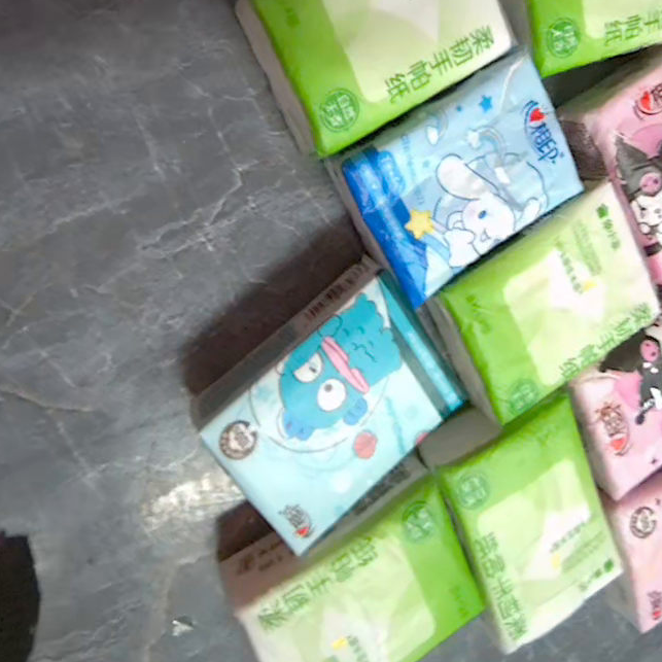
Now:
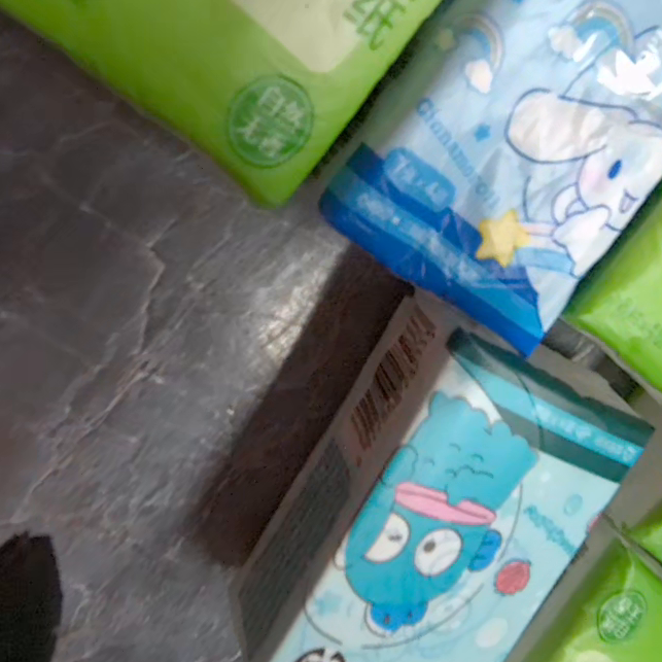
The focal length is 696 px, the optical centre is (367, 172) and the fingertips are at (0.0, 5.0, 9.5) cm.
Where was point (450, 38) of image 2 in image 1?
[424, 115]
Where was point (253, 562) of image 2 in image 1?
[208, 390]
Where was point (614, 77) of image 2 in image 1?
[491, 168]
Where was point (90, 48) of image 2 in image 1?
[285, 44]
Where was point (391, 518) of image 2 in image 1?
[315, 356]
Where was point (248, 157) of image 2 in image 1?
[324, 120]
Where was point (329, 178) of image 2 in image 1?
[352, 154]
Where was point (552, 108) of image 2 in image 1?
[459, 167]
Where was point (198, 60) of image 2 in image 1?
[322, 70]
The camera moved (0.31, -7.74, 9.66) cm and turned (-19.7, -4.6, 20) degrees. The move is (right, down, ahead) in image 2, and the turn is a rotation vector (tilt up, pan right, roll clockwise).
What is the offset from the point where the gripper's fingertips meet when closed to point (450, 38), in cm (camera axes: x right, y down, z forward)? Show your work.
Same point in image 1: (424, 115)
Lens distortion: small
With the camera's turn undone = (424, 115) rotated by (19.7, 4.6, -20) degrees = (418, -169)
Shift in y = -169 - 38 = -207 px
Pixels from centre = -169 - 172 = -341 px
Depth = (focal length * move down - pixels from centre * move ahead) / shift = (696 * (-7.74) - (-341) * 9.66) / (-207) = (-5387.04 - (-3294.06)) / (-207) = -2092.98 / (-207) = 10.1 cm
Right of the camera = (x - centre x) * depth / focal length = (450 - 367) * 10.1 / 696 = 1.2 cm
Down from the camera = (y - centre y) * depth / focal length = (38 - 172) * 10.1 / 696 = -1.9 cm
From the fingertips = (right, down, depth) - fingertips = (1.2, -1.9, 10.1) - (0.0, 5.0, 9.5) = (1.2, -6.9, 0.6) cm
Between the fingers? no
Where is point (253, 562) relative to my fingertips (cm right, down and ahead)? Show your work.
Same point in image 1: (208, 390)
Lens distortion: small
With the camera's turn undone = (208, 390) rotated by (19.7, 4.6, -20) degrees = (311, 176)
Shift in y = 176 - 562 = -386 px
Pixels from centre = 176 - 172 = 4 px
Depth = (focal length * move down - pixels from centre * move ahead) / shift = (696 * (-7.74) - 4 * 9.66) / (-386) = (-5387.04 - 38.64) / (-386) = -5425.68 / (-386) = 14.1 cm
Right of the camera ≈ -2.3 cm
Down from the camera ≈ 7.4 cm
From the fingertips = (right, down, depth) - fingertips = (-2.3, 7.4, 14.1) - (0.0, 5.0, 9.5) = (-2.3, 2.4, 4.6) cm
Between the fingers? no
